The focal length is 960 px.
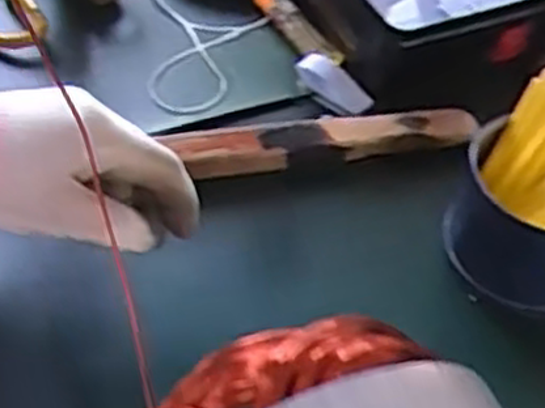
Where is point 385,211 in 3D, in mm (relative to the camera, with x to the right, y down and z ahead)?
(73, 5, 629)

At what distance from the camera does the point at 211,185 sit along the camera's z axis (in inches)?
25.01

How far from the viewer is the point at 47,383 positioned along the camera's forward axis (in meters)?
0.558

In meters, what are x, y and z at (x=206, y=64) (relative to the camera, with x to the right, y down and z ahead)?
(-0.049, -0.103, 0.717)

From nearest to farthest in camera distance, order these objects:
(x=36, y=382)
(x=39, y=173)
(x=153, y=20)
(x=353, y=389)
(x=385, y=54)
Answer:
(x=353, y=389), (x=39, y=173), (x=36, y=382), (x=385, y=54), (x=153, y=20)

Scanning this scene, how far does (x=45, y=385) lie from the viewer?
1.830 feet

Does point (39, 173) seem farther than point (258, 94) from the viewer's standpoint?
No

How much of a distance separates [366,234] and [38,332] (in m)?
0.216

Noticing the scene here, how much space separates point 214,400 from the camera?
0.330 m

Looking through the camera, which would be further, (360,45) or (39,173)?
(360,45)

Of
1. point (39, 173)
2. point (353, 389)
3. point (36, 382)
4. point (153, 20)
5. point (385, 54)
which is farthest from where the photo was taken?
point (153, 20)

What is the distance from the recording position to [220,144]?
2.067 ft

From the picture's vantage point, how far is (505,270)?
0.585 metres

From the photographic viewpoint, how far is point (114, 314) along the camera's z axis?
0.587 m

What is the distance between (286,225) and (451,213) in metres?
0.105

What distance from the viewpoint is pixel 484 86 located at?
75.1cm

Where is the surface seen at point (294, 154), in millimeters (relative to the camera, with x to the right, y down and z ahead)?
(14, -32, 639)

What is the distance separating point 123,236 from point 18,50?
286mm

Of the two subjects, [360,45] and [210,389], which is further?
[360,45]

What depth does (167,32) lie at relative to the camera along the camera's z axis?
2.458ft

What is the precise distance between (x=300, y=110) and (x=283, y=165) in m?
0.063

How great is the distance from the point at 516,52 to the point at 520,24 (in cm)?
3.3

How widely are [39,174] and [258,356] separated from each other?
0.522ft
